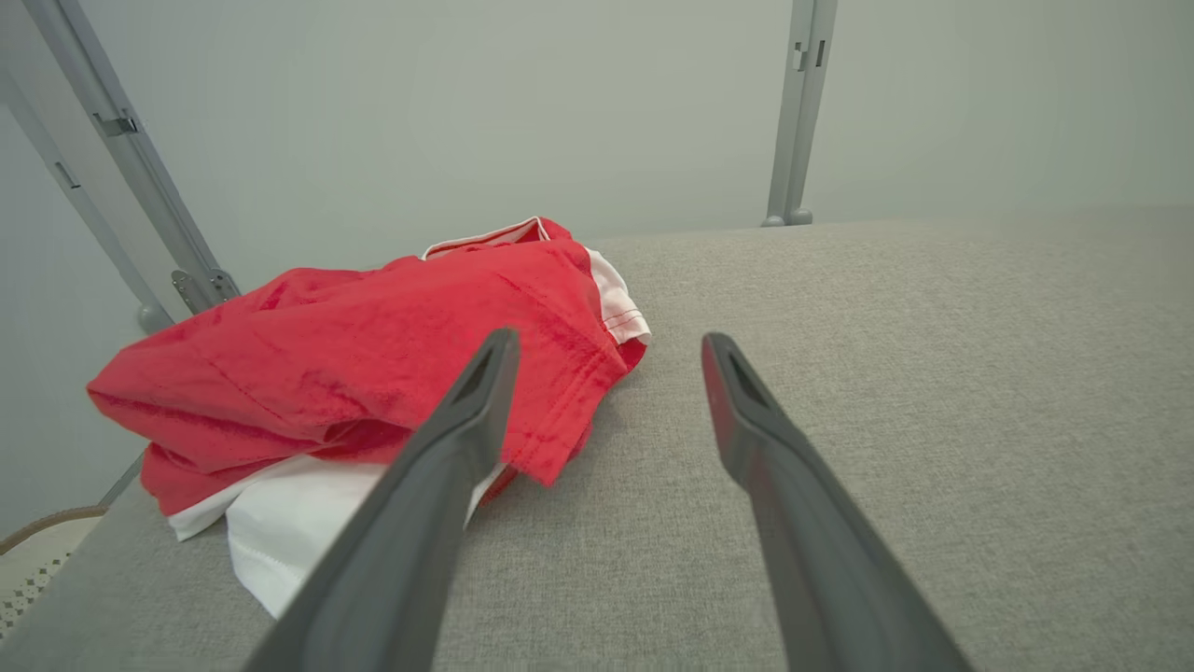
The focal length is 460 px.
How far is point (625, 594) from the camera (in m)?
0.183
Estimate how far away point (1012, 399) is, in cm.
23.5
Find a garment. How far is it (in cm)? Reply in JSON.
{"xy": [374, 364], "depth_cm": 18.5}
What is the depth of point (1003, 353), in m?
0.262
